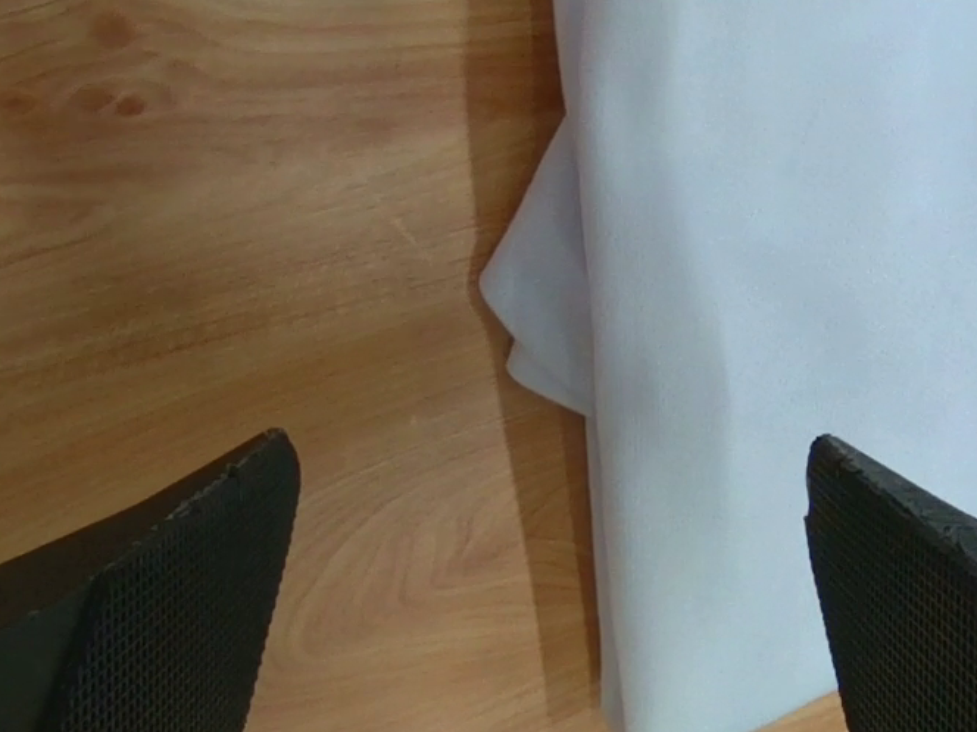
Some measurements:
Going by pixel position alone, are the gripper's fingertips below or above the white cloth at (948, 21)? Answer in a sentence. The gripper's fingertips appear below the white cloth at (948, 21) in the picture.
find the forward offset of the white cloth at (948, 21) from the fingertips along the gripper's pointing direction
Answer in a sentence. For the fingertips to be even with the white cloth, the arm must advance 104 mm.
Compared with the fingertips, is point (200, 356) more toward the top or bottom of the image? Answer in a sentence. Point (200, 356) is nearer the top of the image than the fingertips.
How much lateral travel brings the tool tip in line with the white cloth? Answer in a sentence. To be in line with the white cloth, the fingertips should slide 85 mm right.
